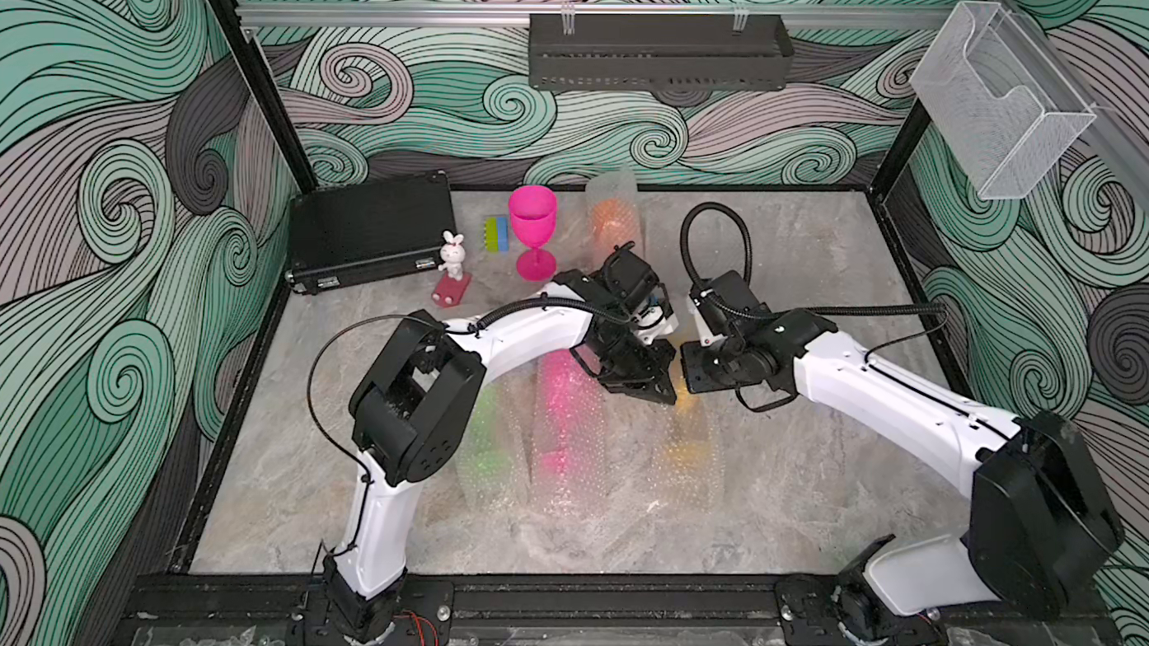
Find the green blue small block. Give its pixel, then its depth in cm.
(494, 231), 114.5 cm
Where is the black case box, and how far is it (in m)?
(401, 224), 1.177 m
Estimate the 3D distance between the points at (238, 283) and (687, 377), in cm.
76.5
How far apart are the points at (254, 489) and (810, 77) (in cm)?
111.5
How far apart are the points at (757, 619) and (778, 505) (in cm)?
14.5
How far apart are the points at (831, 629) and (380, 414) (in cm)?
62.0
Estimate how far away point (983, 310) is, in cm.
98.1
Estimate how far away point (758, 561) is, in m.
0.792
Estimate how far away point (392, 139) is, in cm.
116.9
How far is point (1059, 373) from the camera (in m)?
0.835
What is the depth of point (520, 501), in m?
0.832
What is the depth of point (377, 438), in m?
0.527
